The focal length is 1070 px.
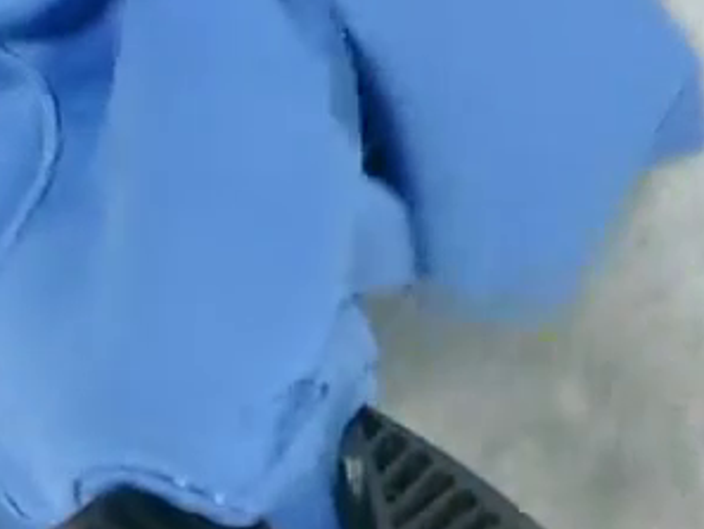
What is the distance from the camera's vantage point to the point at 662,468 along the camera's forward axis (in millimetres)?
337

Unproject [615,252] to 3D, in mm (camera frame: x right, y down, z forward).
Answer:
(81, -4, 325)

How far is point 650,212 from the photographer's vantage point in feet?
1.07

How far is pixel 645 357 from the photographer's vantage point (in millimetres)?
332

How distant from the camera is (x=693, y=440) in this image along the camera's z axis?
13.37 inches

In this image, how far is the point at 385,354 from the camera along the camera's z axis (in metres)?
0.31

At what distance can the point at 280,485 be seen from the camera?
119mm

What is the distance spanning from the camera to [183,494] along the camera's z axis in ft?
0.38

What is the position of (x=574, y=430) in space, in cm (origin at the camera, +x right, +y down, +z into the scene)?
(6.9, 5.1, 32.7)

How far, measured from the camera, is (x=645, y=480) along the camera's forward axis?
0.34 metres

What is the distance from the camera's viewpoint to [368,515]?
0.12 metres
